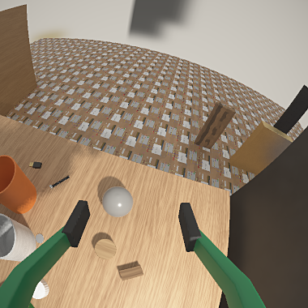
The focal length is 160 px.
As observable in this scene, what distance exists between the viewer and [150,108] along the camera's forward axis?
2070mm

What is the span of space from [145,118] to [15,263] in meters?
1.88

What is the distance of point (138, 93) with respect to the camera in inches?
88.18

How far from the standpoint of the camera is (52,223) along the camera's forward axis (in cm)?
27.8

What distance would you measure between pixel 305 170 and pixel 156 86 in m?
2.55

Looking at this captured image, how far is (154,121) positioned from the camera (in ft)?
6.36

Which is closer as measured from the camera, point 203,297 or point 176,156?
point 203,297

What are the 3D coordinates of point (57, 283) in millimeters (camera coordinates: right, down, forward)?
(-184, 254, 207)

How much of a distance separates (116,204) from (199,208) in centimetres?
21.0

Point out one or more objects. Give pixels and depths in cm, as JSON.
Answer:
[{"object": "mug", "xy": [4, 238], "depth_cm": 20.9}, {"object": "cylinder", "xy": [105, 249], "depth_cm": 26.1}, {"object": "block", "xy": [131, 272], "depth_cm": 24.9}, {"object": "ball", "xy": [118, 202], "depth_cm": 28.6}, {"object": "cap", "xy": [41, 290], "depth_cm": 17.3}, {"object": "bolt", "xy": [58, 182], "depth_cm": 32.8}]

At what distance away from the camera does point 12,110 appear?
61.21 inches

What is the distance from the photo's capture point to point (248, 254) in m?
0.28

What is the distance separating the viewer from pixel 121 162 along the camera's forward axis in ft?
1.35

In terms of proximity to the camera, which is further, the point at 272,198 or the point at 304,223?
the point at 272,198

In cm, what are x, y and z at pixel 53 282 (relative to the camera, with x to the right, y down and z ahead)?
(-19.3, 25.3, 20.5)

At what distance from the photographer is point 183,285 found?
0.26 meters

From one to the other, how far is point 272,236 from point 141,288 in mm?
281
